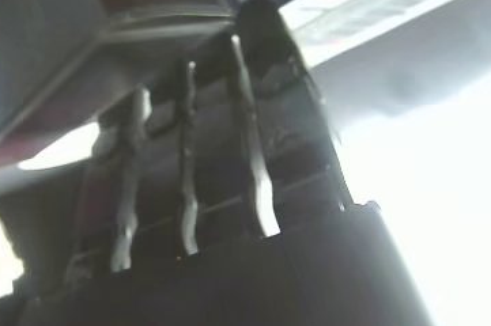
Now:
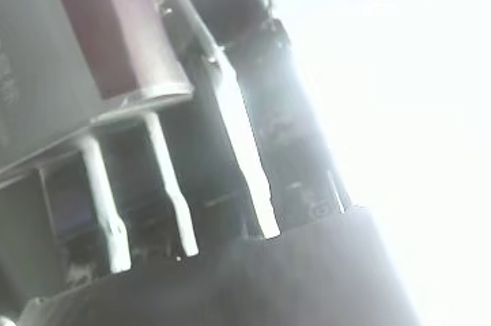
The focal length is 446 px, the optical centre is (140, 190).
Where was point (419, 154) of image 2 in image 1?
[447, 247]
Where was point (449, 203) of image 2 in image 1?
[471, 292]
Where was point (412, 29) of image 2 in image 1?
[448, 145]
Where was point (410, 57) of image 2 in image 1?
[444, 167]
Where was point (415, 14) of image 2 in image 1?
[451, 134]
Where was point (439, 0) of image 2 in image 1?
[473, 126]
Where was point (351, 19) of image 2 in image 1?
[397, 131]
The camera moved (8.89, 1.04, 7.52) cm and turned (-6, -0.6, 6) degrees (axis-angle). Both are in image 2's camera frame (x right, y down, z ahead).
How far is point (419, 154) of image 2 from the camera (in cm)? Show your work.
In image 1: (447, 247)
Lens distortion: small
With the camera's turn undone = (447, 247) rotated by (6, 0.6, -6) degrees = (455, 168)
Disparity in x = 455 - 419 = 36 px
Pixels from centre = 455 - 140 = 315 px
Depth = (focal length · move right - pixels from centre · move ahead) / disparity = (446 · 8.89 - 315 · 7.52) / 36 = (3964.94 - 2368.8) / 36 = 1596.14 / 36 = 44.3 cm
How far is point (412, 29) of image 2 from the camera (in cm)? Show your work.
In image 1: (448, 145)
Lens distortion: small
With the camera's turn undone = (448, 145) rotated by (6, 0.6, -6) degrees = (452, 63)
Disparity in x = 452 - 412 = 40 px
Pixels from centre = 452 - 140 = 312 px
Depth = (focal length · move right - pixels from centre · move ahead) / disparity = (446 · 8.89 - 312 · 7.52) / 40 = (3964.94 - 2346.24) / 40 = 1618.7 / 40 = 40.5 cm
